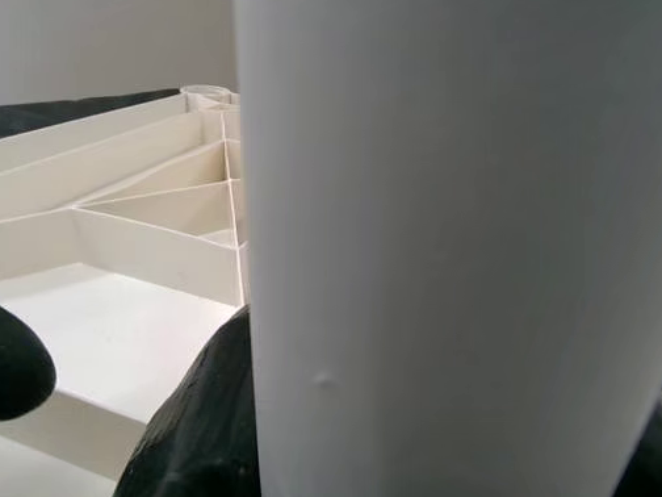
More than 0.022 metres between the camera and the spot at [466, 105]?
yes
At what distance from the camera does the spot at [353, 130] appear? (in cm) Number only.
5.0
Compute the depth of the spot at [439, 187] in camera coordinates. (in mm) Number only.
50
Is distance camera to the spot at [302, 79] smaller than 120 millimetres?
yes
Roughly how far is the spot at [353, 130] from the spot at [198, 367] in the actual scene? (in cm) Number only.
4.0
